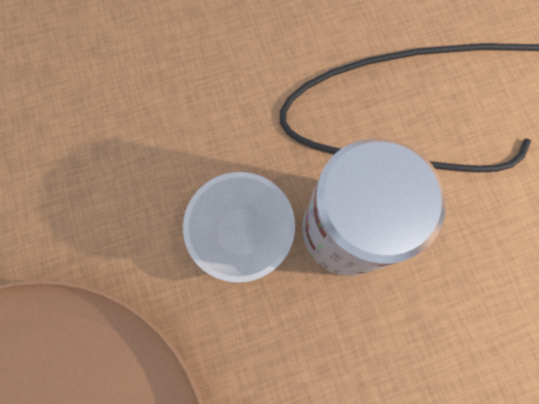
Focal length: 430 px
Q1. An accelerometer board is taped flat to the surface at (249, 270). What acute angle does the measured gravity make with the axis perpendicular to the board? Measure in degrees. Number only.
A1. 61

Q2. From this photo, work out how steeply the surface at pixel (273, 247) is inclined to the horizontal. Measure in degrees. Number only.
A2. 56

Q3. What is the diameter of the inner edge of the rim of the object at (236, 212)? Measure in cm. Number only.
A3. 7.5

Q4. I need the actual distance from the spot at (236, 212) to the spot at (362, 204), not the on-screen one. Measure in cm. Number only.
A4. 13.4

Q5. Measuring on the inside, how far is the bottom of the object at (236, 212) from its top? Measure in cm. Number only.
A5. 2.9

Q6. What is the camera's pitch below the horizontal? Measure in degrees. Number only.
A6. 76

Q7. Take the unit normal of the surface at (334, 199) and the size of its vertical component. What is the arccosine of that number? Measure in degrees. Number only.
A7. 0

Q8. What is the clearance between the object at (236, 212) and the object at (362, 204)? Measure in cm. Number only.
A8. 0.8

